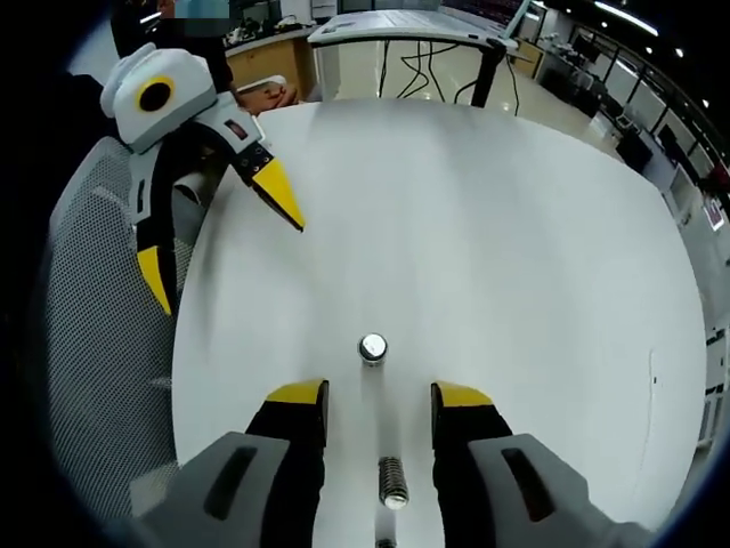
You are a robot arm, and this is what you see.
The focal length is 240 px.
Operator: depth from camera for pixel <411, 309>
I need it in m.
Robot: Estimated at 0.18 metres.
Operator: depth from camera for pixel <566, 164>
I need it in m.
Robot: Estimated at 0.27 metres.
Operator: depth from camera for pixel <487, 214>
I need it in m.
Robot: Estimated at 0.22 metres.
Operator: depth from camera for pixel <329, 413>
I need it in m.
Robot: Estimated at 0.15 metres.
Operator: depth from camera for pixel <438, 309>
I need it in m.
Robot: Estimated at 0.18 metres.
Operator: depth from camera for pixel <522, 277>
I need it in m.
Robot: Estimated at 0.19 metres.
